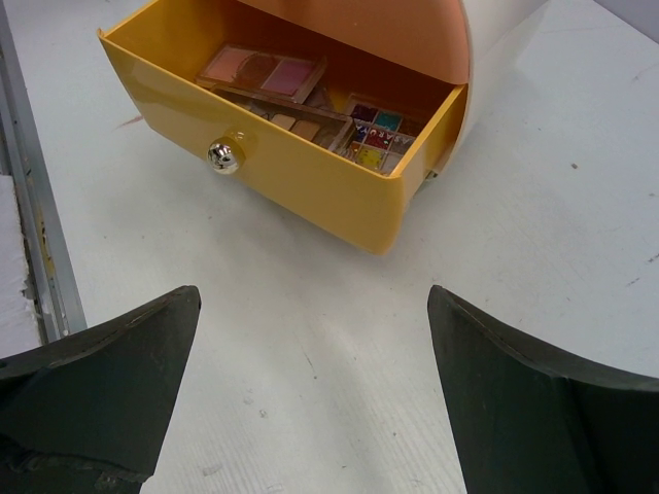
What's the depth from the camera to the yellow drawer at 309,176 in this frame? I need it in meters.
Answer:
0.228 metres
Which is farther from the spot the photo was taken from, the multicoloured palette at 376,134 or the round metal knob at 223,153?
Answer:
The multicoloured palette
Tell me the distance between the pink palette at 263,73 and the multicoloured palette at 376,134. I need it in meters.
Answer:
0.098 metres
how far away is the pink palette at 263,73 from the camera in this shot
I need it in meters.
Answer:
0.304 metres
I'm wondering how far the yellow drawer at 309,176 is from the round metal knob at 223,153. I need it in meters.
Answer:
0.058 metres
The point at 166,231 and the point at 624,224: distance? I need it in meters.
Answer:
0.431 metres
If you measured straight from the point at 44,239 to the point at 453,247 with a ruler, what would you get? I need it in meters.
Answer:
0.397 metres
